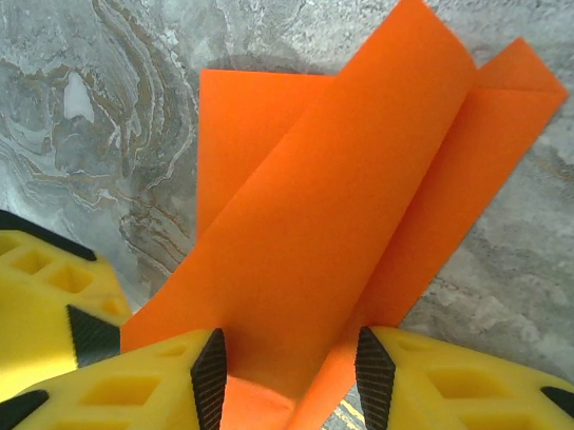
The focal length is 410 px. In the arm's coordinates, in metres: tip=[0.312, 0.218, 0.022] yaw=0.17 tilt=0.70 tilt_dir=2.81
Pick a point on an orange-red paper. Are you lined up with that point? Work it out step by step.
Orange-red paper: at (342, 180)
Spot straight below the gripper: (294, 346)
Gap right in the image ≈ 0.015 m
Gap up in the image ≈ 0.038 m
Image right, in the arm's axes = (cos(yaw), sin(yaw)) = (cos(0.17), sin(0.17)) = (0.986, 0.169)
Image up, in the arm's axes = (-sin(yaw), cos(yaw)) = (-0.169, 0.986)
Move = gap right × image right + gap up × image up = 0.015 × (0.986, 0.169) + 0.038 × (-0.169, 0.986) = (0.008, 0.040) m
Goal = tip + move = (0.312, 0.218) + (0.008, 0.040) = (0.320, 0.258) m
Length of the move = √(0.008² + 0.040²) = 0.041 m
Lined up (within 0.02 m)? 0.041 ≥ 0.02, so no
